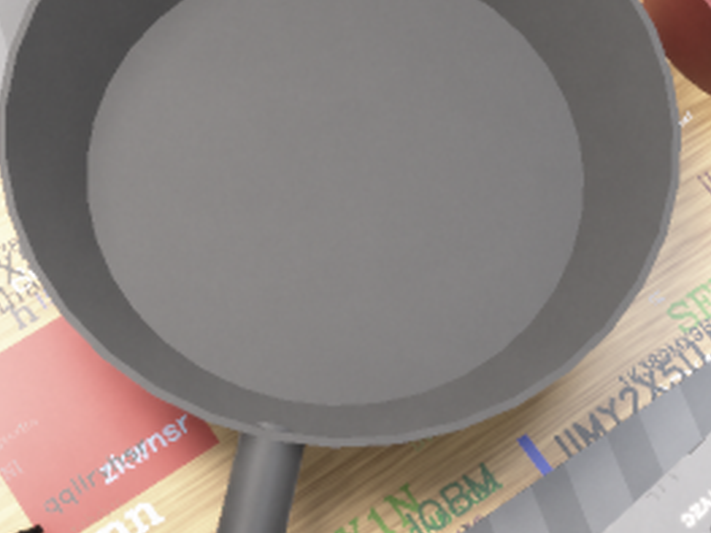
Length of the straight line joining pixel 147,179 and pixel 320,428 in mm? Number only.

127

distance from pixel 396,436 to the pan seen at 325,198 in mm? Number only.

113

Tell me how far it is between pixel 552,326 and pixel 369,382. Measure in mm. Number only.

68

I'd like to know the distance between pixel 331,139 and pixel 350,142. Measure in mm. Number only.

7

Find the distance between pixel 147,179 and the camera. Measure in mm. Number only.

600

How far off is pixel 396,436 from whoever took this picture in mm? Number only.

525

Guess how far the pan seen at 325,198 is from the lens. Measure in mm. Number only.

601

From where this photo was taken, how far away is pixel 331,139 in mm? Number only.

611

